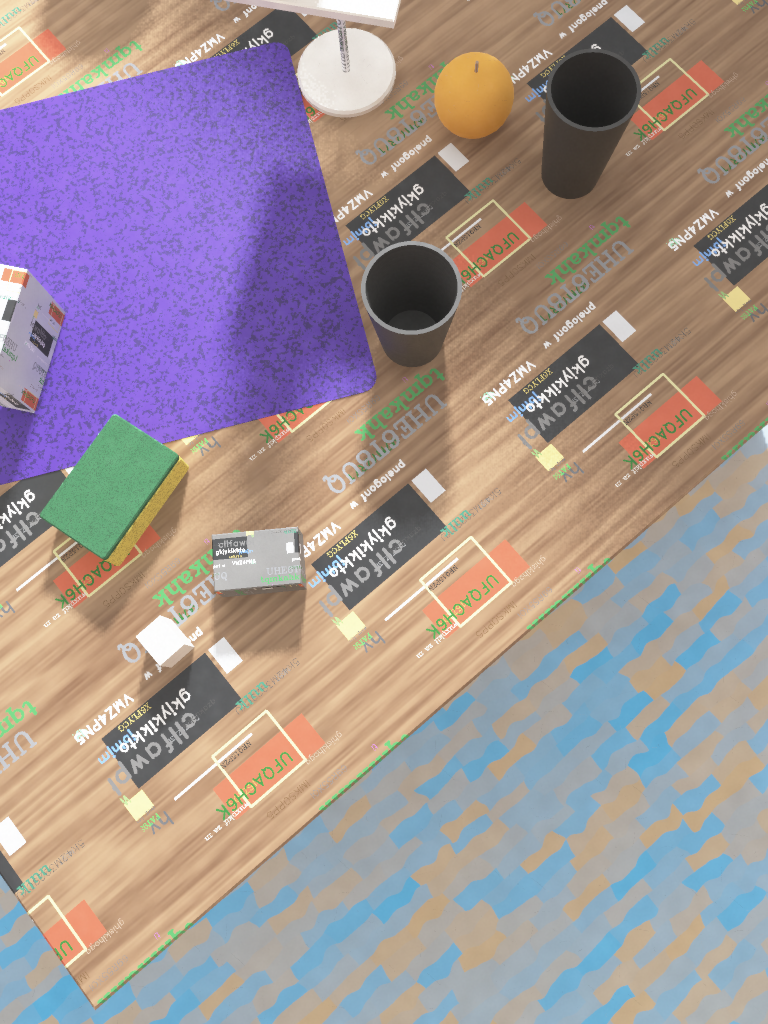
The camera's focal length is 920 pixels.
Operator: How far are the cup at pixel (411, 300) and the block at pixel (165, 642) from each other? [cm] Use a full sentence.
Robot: Measured in 3D, the distance from the cup at pixel (411, 300) to the block at pixel (165, 642) is 31.3 cm.
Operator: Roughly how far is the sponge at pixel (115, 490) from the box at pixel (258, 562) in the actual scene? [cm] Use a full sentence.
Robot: The estimated distance from the box at pixel (258, 562) to the sponge at pixel (115, 490) is 11.7 cm.
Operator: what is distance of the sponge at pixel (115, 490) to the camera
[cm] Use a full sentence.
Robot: The distance between the lens and the sponge at pixel (115, 490) is 65.9 cm.
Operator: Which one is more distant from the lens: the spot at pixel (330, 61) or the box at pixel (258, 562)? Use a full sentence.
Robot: Given the spot at pixel (330, 61) and the box at pixel (258, 562), the farther one from the lens is the spot at pixel (330, 61).
